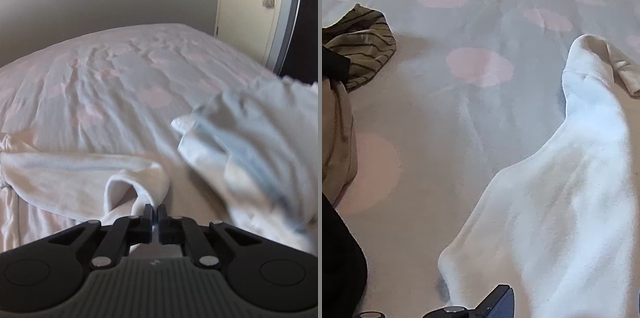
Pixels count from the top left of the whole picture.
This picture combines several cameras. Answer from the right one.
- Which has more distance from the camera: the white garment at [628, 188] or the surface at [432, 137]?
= surface at [432, 137]
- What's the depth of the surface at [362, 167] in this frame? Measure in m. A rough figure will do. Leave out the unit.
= 0.27
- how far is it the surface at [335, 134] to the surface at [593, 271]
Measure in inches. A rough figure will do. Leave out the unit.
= 8
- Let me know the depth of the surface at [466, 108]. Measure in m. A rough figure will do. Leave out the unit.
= 0.33
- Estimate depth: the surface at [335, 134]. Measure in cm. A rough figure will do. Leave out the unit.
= 27
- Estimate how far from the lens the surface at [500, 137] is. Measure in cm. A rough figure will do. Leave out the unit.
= 30
